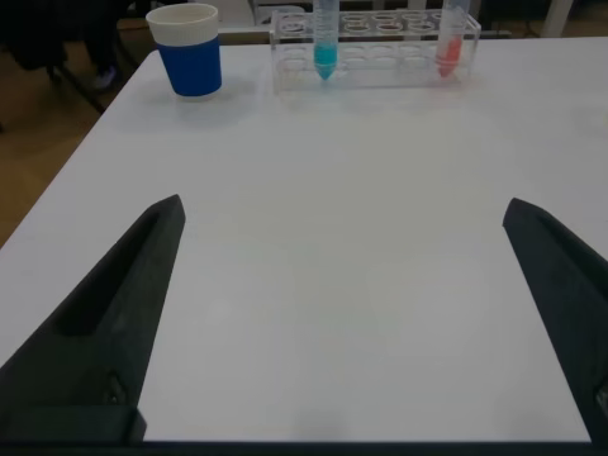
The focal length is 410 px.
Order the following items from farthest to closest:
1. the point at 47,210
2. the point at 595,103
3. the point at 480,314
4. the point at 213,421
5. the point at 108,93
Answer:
the point at 108,93
the point at 595,103
the point at 47,210
the point at 480,314
the point at 213,421

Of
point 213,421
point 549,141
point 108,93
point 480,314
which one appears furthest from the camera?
point 108,93

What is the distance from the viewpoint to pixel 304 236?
1.045ft

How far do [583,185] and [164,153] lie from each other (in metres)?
0.393

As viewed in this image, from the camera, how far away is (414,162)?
1.268 feet

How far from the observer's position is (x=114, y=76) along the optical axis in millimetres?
2193

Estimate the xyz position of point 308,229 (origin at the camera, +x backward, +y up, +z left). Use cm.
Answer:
(-32.4, -0.1, -0.4)

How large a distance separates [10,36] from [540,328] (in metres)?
1.956

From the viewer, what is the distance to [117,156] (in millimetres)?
409

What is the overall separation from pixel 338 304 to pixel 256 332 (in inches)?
2.22

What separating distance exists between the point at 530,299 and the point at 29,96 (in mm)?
2578

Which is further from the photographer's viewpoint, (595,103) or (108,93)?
(108,93)

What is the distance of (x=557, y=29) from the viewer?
66.76 inches

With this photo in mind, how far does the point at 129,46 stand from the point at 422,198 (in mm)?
2892

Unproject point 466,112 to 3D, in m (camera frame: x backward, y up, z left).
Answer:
(-0.454, 0.130, -0.183)

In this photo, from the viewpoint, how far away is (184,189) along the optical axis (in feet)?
1.205

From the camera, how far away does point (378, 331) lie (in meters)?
0.255

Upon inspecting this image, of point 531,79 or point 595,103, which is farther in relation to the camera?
point 531,79

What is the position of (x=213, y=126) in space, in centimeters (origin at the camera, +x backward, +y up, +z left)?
(-44.5, 11.1, 9.8)

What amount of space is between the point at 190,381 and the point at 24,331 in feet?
0.399

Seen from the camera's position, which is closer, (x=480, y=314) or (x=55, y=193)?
(x=480, y=314)

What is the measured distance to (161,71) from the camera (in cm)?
55.7

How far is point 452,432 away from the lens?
21.0 cm
